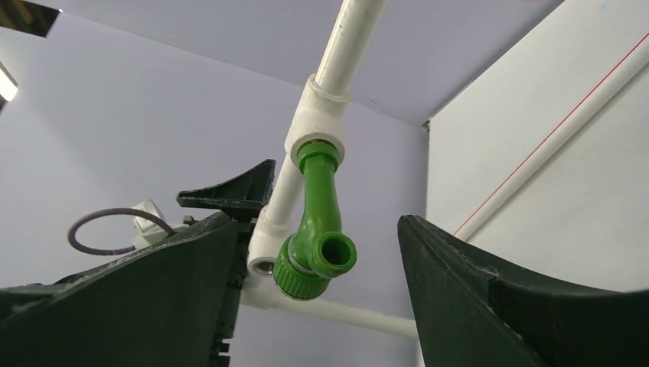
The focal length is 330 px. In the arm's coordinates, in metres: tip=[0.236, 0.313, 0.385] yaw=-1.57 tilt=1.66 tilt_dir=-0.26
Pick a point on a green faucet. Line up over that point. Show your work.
Green faucet: pixel (319, 219)
Where the gripper would land: right of the picture
Offset right in the picture ≈ -0.016 m
Offset up in the picture ≈ 0.023 m
Picture right, in the arm's axes = (cos(yaw), sin(yaw)) = (cos(-1.57), sin(-1.57)) = (0.001, -1.000)
Picture up, in the arm's axes = (-sin(yaw), cos(yaw)) = (1.000, 0.001)
Move = offset right * picture right + offset up * picture up = -0.016 * (0.001, -1.000) + 0.023 * (1.000, 0.001) = (0.023, 0.016) m
Goal = tip + move = (0.236, 0.313) + (0.023, 0.016) = (0.259, 0.329) m
Length of the move = sqrt(0.023^2 + 0.016^2) = 0.028 m
Lined up before the move (within 0.02 m)? 0.028 >= 0.02, so no
